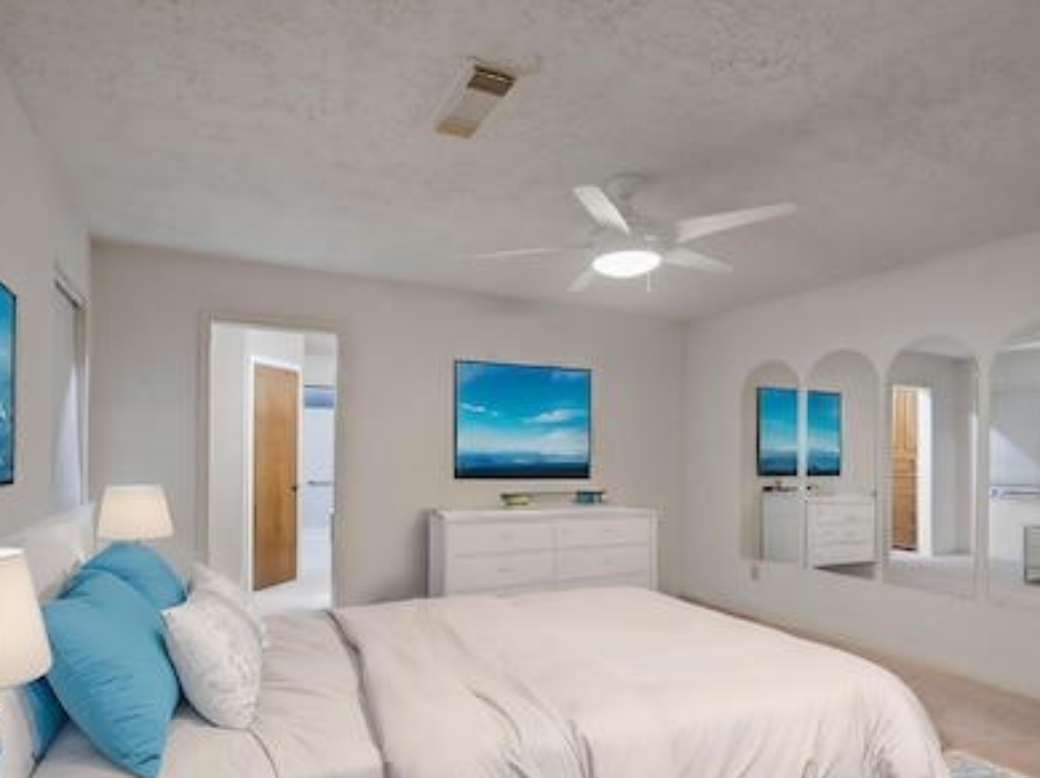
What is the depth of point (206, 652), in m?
1.870
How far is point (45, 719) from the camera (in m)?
1.748
